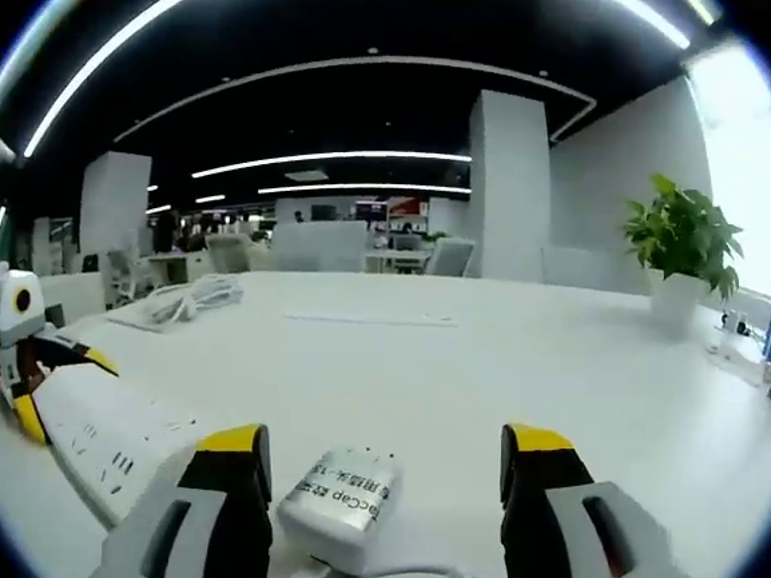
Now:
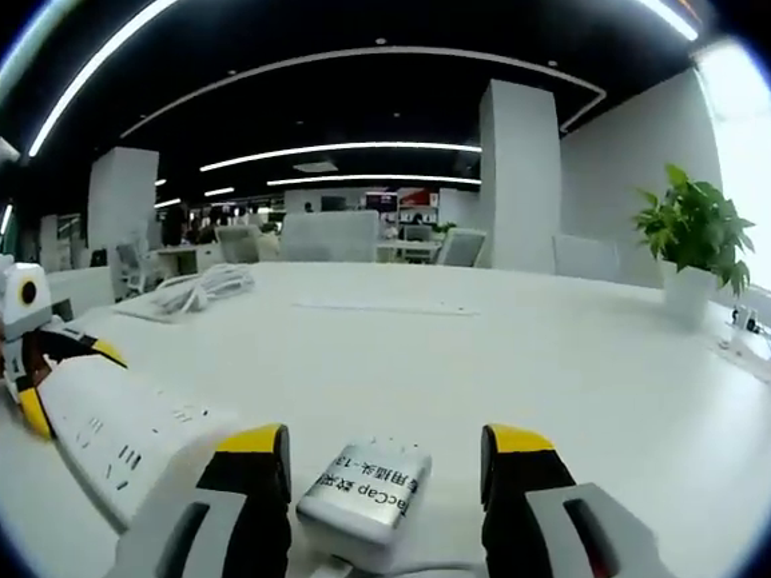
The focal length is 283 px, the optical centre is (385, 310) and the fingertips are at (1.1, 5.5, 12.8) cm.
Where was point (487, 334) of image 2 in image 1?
[471, 344]
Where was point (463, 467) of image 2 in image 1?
[434, 477]
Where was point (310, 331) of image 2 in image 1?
[297, 342]
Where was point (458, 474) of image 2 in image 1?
[430, 483]
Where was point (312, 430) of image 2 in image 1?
[294, 439]
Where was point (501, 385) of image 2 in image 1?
[485, 394]
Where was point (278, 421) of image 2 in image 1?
[259, 421]
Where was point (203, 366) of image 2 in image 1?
[192, 375]
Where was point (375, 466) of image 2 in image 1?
[350, 474]
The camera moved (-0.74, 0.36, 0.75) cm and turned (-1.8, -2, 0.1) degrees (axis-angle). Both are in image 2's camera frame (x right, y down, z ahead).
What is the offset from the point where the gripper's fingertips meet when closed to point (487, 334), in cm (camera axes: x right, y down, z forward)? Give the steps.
In image 1: (471, 344)
Lens distortion: small
With the camera's turn undone = (471, 344) rotated by (1.8, 2, -0.1) degrees = (482, 335)
Disparity in x = 482 − 487 = -5 px, too small to triangulate
Depth by eye ≈ 35.5 cm
Right of the camera ≈ 13.3 cm
Down from the camera ≈ 3.2 cm
From the fingertips = (right, down, depth) − fingertips = (13.3, 3.2, 35.5) − (1.1, 5.5, 12.8) = (12.2, -2.3, 22.7) cm
Between the fingers? no
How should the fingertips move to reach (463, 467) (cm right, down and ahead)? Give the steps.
In image 1: (434, 477)
Lens distortion: too large to triangulate
Depth by eye ≈ 13.8 cm
Right of the camera ≈ 4.4 cm
Down from the camera ≈ 8.9 cm
From the fingertips = (right, down, depth) − fingertips = (4.4, 8.9, 13.8) − (1.1, 5.5, 12.8) = (3.3, 3.4, 1.0) cm
Between the fingers? no
